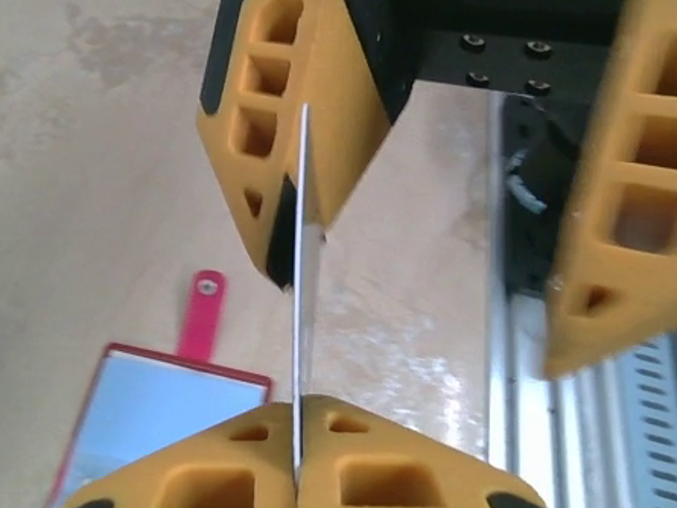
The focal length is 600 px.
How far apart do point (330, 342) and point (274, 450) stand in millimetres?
319

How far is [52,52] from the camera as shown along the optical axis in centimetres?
47.1

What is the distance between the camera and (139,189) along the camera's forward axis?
421 mm

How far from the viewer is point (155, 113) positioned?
1.507ft

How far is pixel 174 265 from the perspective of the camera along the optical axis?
1.301ft

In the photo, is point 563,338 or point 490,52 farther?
point 490,52

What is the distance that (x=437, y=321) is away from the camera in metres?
0.42

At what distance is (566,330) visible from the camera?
0.318 feet

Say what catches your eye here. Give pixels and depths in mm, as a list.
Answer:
- red card holder [151,417]: 339 mm

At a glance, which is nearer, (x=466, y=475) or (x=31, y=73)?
(x=466, y=475)

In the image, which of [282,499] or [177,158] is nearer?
[282,499]

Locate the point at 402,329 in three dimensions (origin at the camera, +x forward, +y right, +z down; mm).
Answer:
(407, 42, 50)

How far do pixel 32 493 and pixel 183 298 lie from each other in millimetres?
138

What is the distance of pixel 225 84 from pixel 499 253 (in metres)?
0.37

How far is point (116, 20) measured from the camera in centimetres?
50.5

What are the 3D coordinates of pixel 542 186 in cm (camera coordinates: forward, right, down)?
(45.2, 15.1, -5.1)

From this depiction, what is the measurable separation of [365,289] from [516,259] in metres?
0.12

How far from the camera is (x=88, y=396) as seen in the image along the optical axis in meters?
0.34
